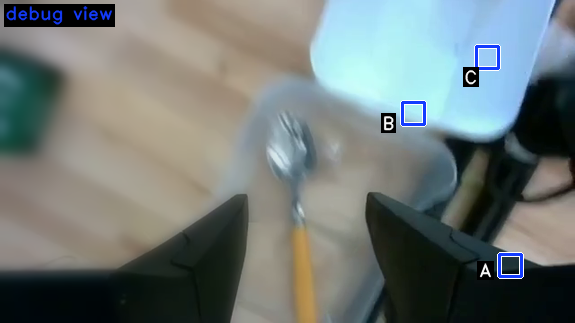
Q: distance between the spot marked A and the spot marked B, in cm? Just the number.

22.2

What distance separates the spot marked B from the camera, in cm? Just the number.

26.1

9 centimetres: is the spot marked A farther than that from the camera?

no

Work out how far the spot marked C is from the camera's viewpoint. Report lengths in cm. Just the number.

25.1

